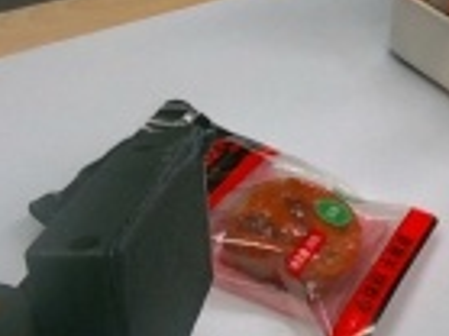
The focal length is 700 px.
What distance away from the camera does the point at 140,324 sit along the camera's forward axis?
0.267 feet

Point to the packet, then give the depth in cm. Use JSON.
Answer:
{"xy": [302, 240], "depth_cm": 29.7}

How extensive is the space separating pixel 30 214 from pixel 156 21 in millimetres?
185

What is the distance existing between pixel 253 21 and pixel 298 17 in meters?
0.034

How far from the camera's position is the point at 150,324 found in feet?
0.277

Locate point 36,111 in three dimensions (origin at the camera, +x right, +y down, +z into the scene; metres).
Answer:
(-0.093, -0.028, 0.389)

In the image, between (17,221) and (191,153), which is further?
(17,221)

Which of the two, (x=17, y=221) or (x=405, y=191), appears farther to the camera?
(x=405, y=191)

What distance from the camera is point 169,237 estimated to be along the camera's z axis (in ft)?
0.300

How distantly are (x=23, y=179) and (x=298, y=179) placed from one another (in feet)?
0.416

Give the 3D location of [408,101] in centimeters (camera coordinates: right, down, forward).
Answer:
(11.4, -4.1, 42.6)

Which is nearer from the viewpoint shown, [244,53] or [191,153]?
[191,153]

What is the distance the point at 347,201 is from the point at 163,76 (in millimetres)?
150

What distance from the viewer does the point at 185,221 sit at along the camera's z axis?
98 millimetres

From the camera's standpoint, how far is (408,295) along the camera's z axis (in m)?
0.307

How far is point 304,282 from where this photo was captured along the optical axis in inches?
11.15

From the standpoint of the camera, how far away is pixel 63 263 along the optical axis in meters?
0.076

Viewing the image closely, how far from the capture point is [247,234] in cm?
30.2
